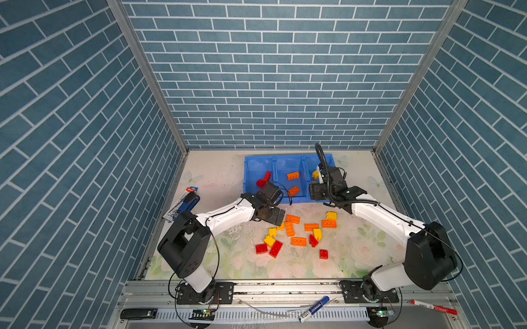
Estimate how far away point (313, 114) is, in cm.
109.2
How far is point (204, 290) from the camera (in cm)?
63.8
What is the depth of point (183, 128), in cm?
116.2
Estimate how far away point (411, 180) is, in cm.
98.5
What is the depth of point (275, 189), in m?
0.712
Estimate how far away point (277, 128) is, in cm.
116.1
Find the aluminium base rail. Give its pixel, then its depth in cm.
(259, 304), 74.1 cm
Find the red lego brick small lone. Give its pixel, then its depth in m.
(323, 254), 0.836 m
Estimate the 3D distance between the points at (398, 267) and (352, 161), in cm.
77.2
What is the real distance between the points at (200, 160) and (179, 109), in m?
0.308
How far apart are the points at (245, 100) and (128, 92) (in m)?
0.486
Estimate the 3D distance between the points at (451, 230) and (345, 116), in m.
0.677
